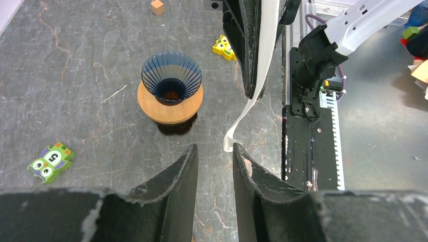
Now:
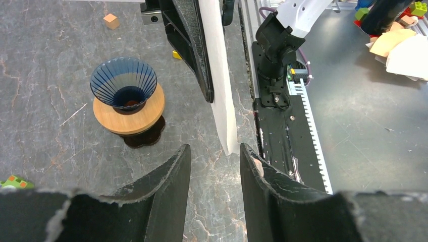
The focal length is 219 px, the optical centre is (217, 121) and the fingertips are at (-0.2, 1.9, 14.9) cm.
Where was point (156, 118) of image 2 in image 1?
[193, 113]
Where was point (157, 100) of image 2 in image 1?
[197, 96]
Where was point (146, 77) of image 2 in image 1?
[190, 73]
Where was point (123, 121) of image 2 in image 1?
[163, 111]
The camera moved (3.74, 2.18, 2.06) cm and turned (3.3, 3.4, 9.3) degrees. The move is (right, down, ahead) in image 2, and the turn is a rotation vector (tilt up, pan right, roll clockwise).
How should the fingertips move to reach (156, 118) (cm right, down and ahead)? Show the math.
In image 1: (193, 113)
Lens distortion: small
With the camera's turn undone = (193, 113) rotated by (-3.3, -3.4, -9.3) degrees = (180, 131)
Parallax in x = 180 − 156 = 24 px
Pixels from centre = 180 − 217 = -37 px
Depth = (focal length × move right − pixels from centre × move ahead) ÷ parallax = (219 × 3.74 − (-37) × 2.06) ÷ 24 = (819.06 − (-76.22)) ÷ 24 = 895.28 ÷ 24 = 37.3 cm
Right of the camera = (x − centre x) × depth ÷ focal length = (156 − 217) × 37.3 ÷ 219 = -10.4 cm
Down from the camera = (y − centre y) × depth ÷ focal length = (118 − 121) × 37.3 ÷ 219 = -0.5 cm
From the fingertips = (right, down, depth) − fingertips = (-10.4, -0.5, 37.3) − (-0.2, 1.9, 14.9) = (-10.2, -2.4, 22.4) cm
Between the fingers? no
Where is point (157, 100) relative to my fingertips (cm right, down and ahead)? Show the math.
In image 1: (197, 96)
Lens distortion: small
With the camera's turn undone = (197, 96) rotated by (-3.3, -3.4, -9.3) degrees = (181, 113)
Parallax in x = 181 − 157 = 24 px
Pixels from centre = 181 − 217 = -36 px
Depth = (focal length × move right − pixels from centre × move ahead) ÷ parallax = (219 × 3.74 − (-36) × 2.06) ÷ 24 = (819.06 − (-74.16)) ÷ 24 = 893.22 ÷ 24 = 37.2 cm
Right of the camera = (x − centre x) × depth ÷ focal length = (157 − 217) × 37.2 ÷ 219 = -10.2 cm
Down from the camera = (y − centre y) × depth ÷ focal length = (100 − 121) × 37.2 ÷ 219 = -3.6 cm
From the fingertips = (right, down, depth) − fingertips = (-10.2, -3.6, 37.2) − (-0.2, 1.9, 14.9) = (-10.0, -5.5, 22.3) cm
Between the fingers? no
